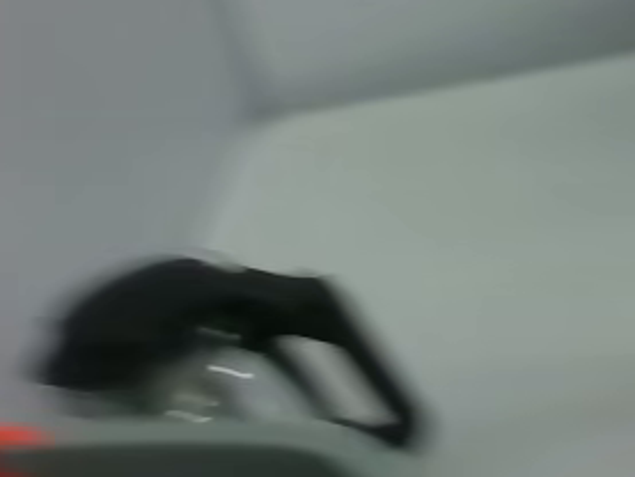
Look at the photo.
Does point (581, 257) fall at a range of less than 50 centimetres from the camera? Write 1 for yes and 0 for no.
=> 0
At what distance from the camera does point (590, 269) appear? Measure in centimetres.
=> about 67.3 centimetres
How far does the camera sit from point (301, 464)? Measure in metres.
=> about 0.335 metres
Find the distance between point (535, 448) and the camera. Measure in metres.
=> about 0.585 metres
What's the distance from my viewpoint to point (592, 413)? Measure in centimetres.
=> about 59.1 centimetres
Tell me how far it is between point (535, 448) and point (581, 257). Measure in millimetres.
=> about 131 millimetres
